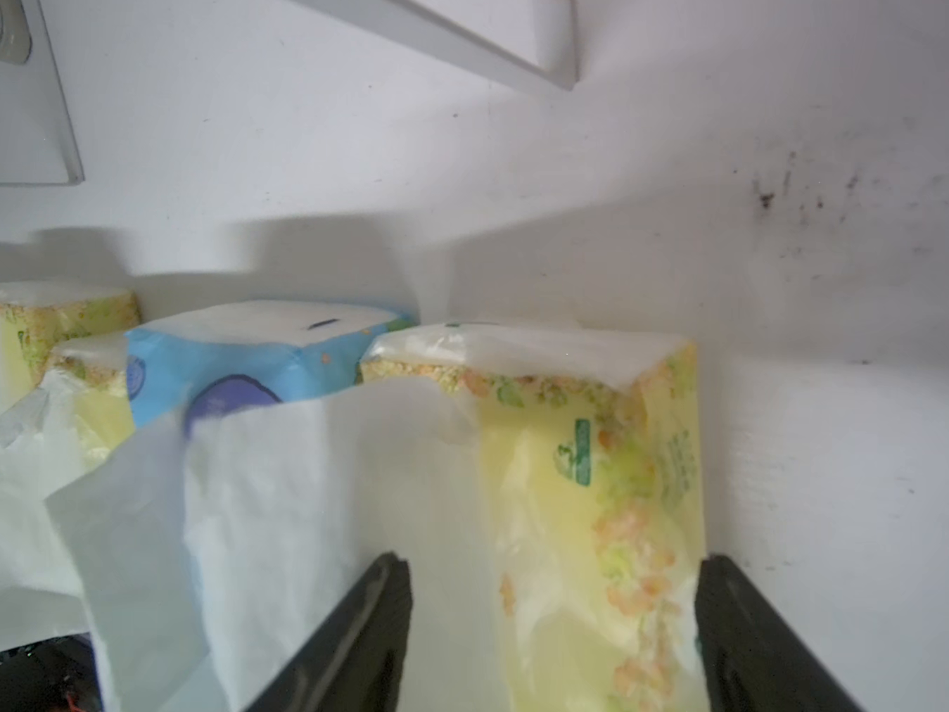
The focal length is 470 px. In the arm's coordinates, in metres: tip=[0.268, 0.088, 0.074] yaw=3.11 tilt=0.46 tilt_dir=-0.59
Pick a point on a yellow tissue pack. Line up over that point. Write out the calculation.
Yellow tissue pack: pixel (584, 403)
Spot straight below the gripper: (586, 506)
Error right in the image ~ -0.002 m
Error up in the image ~ 0.025 m
Image right, in the arm's axes = (cos(yaw), sin(yaw)) = (cos(3.11), sin(3.11)) = (-1.000, 0.032)
Image up, in the arm's axes = (-sin(yaw), cos(yaw)) = (-0.032, -1.000)
Move = error right * image right + error up * image up = -0.002 * (-1.000, 0.032) + 0.025 * (-0.032, -1.000) = (0.001, -0.025) m
Target = tip + move = (0.268, 0.088) + (0.001, -0.025) = (0.269, 0.063) m
Length of the move = sqrt(0.001**2 + (-0.025)**2) = 0.025 m
Already lined up (within 0.02 m)? 0.025 >= 0.02, so no
